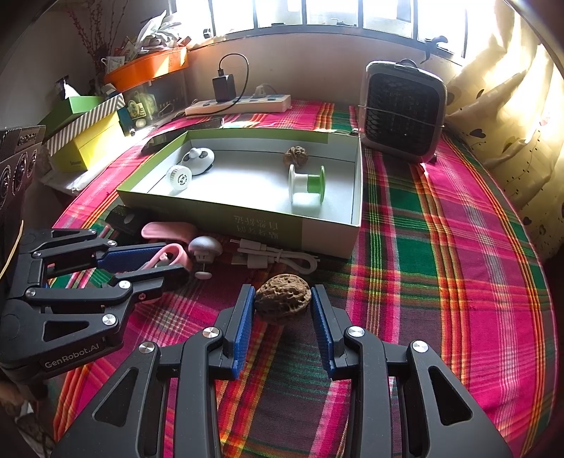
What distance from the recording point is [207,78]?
523mm

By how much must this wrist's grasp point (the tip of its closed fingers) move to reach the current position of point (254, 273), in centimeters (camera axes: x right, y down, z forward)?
(-2.0, -0.9, 2.5)

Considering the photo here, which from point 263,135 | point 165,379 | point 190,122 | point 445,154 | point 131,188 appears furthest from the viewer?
point 190,122

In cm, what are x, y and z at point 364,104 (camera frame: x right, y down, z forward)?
(11.1, -17.3, 23.2)

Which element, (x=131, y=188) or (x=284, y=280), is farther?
(x=131, y=188)

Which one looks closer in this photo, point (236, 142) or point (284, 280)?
point (284, 280)

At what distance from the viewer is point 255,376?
106mm

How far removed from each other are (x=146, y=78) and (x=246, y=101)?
1.017 feet

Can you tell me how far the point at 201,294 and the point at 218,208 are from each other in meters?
0.064

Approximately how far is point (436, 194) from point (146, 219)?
31.3 centimetres

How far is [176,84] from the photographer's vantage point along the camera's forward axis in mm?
492

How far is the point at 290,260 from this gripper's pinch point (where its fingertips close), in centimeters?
3.0

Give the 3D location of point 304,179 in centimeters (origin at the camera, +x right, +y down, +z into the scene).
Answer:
(2.1, -4.9, 18.2)

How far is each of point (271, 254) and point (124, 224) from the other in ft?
0.475

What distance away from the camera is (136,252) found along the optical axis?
5.04 inches

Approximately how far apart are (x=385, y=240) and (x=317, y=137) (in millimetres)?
143

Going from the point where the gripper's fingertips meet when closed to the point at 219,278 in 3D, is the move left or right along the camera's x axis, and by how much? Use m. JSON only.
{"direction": "left", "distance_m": 0.046}

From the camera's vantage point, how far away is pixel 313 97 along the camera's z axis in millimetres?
485

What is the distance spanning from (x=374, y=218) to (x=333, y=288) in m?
0.082

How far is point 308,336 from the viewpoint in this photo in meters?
0.122

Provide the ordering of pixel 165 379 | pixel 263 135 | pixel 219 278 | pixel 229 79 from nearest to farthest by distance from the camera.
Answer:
pixel 165 379
pixel 219 278
pixel 263 135
pixel 229 79

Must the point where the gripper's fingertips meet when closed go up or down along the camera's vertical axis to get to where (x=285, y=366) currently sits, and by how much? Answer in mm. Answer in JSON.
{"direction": "down", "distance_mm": 39}

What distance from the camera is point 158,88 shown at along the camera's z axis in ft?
1.440

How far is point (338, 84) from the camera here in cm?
43.9

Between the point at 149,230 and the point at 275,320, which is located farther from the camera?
the point at 149,230

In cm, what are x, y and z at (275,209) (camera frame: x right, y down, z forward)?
(-0.5, -2.4, 19.5)

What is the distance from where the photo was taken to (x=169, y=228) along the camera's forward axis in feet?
0.519
